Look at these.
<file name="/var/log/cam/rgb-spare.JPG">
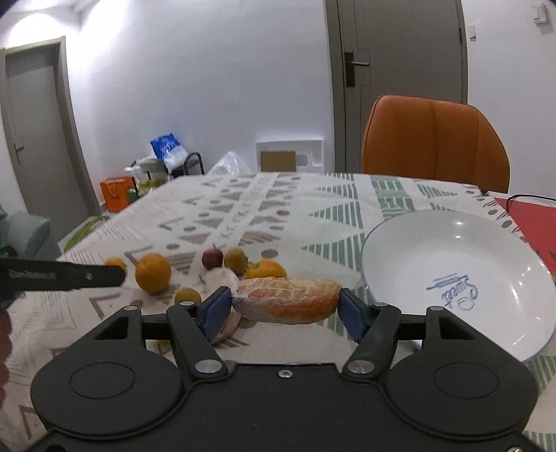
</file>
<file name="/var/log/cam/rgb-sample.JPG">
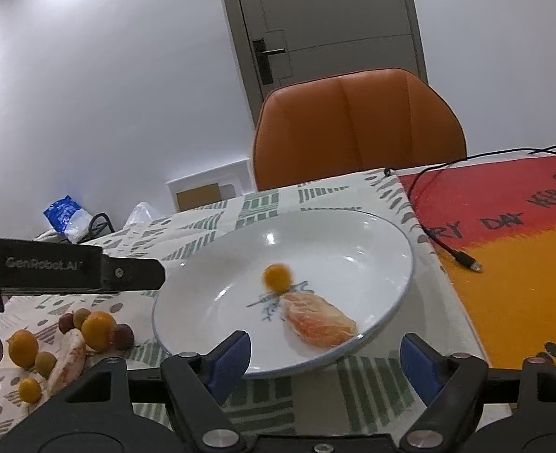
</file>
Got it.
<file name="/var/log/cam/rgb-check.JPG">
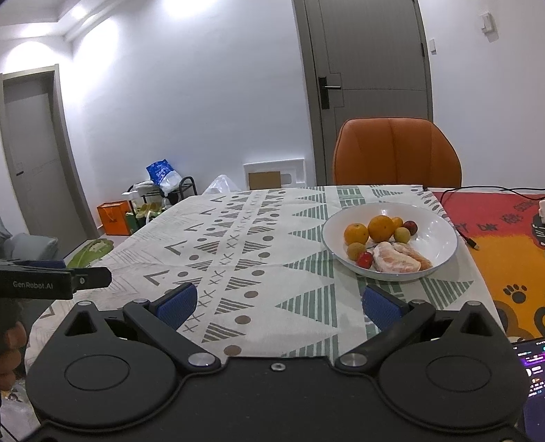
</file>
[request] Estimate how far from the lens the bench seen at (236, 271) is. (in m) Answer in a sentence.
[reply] The distance between the lens and the bench seen at (236, 271) is 0.386 metres.
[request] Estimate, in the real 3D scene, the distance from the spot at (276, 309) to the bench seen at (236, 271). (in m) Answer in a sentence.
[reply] Measured in 3D, the distance from the spot at (276, 309) to the bench seen at (236, 271) is 0.109 metres.
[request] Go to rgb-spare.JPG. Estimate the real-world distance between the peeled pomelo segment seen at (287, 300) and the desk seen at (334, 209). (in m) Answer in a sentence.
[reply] The distance of the peeled pomelo segment seen at (287, 300) from the desk seen at (334, 209) is about 0.259 metres.
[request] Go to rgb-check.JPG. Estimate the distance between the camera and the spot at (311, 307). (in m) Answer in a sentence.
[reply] From where the picture was taken, the spot at (311, 307) is about 0.294 metres away.
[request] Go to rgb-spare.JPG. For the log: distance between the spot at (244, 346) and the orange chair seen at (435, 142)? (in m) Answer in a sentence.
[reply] distance from the spot at (244, 346) to the orange chair seen at (435, 142) is roughly 0.735 metres
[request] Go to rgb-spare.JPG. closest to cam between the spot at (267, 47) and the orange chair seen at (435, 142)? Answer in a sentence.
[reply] For the spot at (267, 47) versus the orange chair seen at (435, 142), closer to the camera is the orange chair seen at (435, 142).
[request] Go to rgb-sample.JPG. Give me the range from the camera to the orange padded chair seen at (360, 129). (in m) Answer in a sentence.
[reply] From where the picture was taken, the orange padded chair seen at (360, 129) is about 0.779 metres away.
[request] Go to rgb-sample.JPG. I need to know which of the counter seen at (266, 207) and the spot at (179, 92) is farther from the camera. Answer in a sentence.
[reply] Looking at the counter seen at (266, 207) and the spot at (179, 92), the one further back is the spot at (179, 92).
